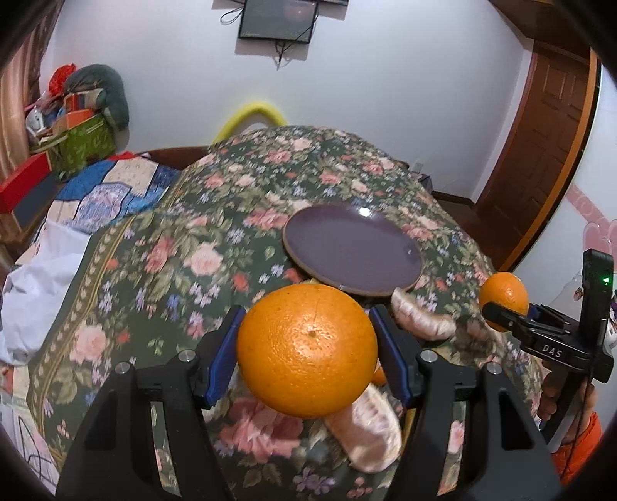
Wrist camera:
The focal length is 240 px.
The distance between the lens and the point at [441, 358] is 7.0 centimeters.
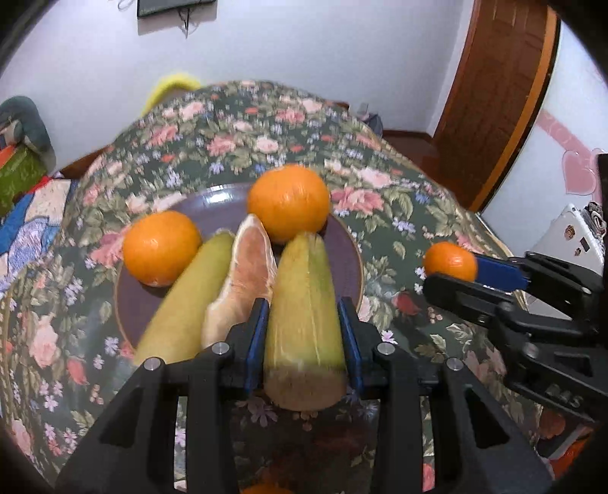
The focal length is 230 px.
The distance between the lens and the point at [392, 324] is 15.4 centimeters.
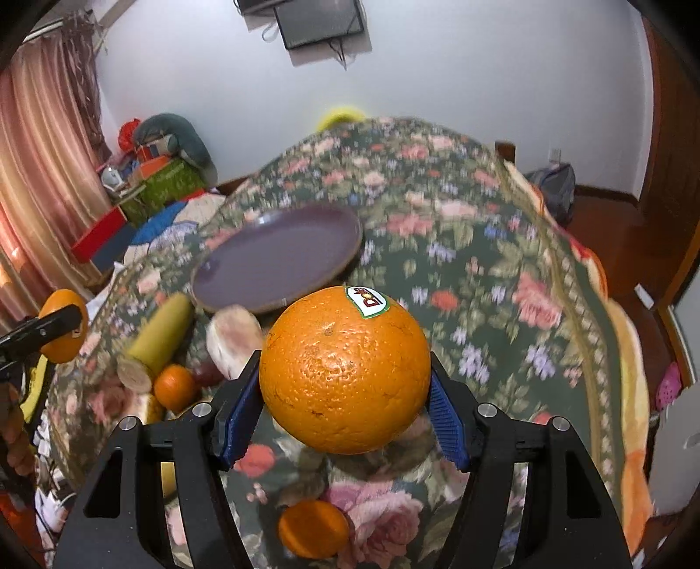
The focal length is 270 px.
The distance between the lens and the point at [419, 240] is 26.3 centimeters.
